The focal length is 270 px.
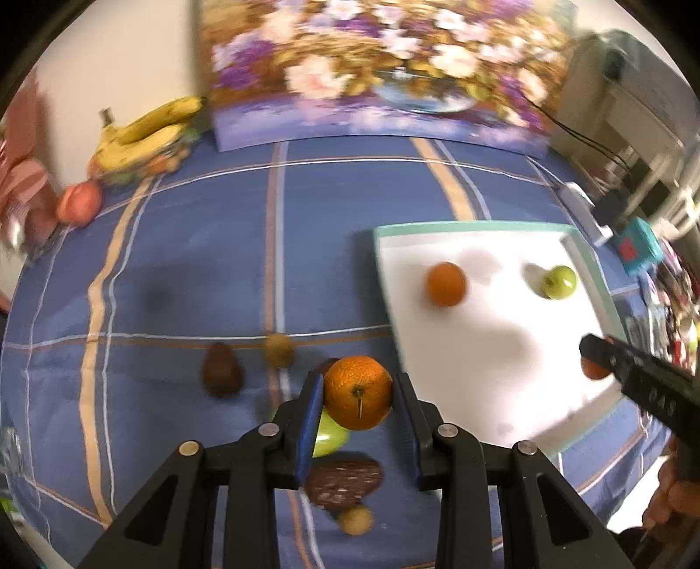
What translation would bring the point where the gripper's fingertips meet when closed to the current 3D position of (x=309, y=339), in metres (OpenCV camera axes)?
(-0.035, -0.009, 0.082)

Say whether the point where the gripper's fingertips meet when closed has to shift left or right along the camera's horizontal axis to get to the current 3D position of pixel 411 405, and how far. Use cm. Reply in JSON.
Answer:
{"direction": "right", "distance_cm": 2.1}

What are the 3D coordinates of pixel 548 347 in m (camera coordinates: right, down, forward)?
(0.198, 0.040, 0.219)

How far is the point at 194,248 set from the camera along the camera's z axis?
0.24m

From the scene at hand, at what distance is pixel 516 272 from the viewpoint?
25.3cm

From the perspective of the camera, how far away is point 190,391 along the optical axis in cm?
18.5

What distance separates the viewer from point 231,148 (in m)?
0.32

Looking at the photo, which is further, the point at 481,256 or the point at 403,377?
the point at 481,256

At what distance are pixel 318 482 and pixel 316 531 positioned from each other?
5.4 cm

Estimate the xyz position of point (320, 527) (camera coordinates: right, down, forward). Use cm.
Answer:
(-2.5, 16.3, 14.9)

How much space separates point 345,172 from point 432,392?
0.26m

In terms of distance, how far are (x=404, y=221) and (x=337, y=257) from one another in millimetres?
81

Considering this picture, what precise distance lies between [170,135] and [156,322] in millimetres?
276

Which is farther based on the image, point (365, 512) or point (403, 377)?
point (365, 512)

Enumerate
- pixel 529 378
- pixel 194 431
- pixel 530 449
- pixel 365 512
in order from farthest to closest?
pixel 529 378 > pixel 194 431 > pixel 365 512 > pixel 530 449

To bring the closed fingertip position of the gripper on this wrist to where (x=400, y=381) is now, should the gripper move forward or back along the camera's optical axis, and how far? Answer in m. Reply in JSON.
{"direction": "back", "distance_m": 0.023}

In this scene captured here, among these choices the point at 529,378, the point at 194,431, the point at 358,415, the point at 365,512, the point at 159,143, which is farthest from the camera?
the point at 159,143

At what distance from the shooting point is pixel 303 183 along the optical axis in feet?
0.93

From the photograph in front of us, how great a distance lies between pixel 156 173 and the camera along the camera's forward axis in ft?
0.97

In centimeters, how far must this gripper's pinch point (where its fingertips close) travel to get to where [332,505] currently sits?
9.5

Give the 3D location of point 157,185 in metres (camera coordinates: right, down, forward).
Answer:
(-0.289, -0.180, 0.286)

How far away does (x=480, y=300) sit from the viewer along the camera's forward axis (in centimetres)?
23.5

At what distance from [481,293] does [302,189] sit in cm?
22.0

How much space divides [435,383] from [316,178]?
25.3 cm

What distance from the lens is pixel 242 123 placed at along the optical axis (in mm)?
290

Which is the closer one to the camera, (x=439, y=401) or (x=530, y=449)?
(x=530, y=449)

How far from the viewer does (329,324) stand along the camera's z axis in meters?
0.22
